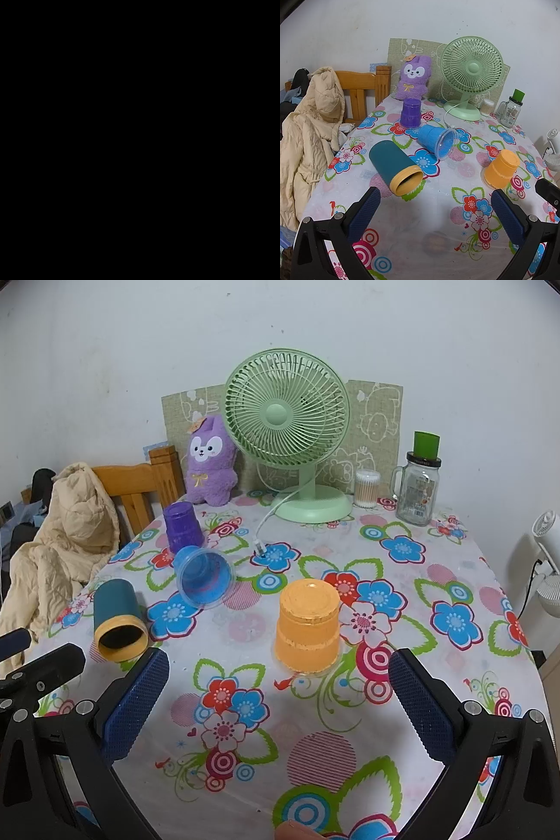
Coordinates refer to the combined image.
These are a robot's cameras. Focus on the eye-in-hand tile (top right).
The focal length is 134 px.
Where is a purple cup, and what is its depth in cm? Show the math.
Position in the image: (411, 113)
Endpoints: (400, 112), (421, 114)
Size in the image = √((421 - 400)² + (114 - 112)²) = 21 px
Physical size ≈ 5.9 cm
Depth = focal length · physical size / size in the image = 134 · 5.9 / 21 = 37.6 cm
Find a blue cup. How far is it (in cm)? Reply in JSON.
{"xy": [436, 140], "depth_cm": 28.8}
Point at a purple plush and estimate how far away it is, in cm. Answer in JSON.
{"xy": [413, 78], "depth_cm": 48.8}
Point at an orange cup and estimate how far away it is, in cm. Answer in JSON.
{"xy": [501, 169], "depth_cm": 25.3}
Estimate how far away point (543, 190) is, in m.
0.10
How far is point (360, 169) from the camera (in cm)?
25.4
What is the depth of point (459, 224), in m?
0.21
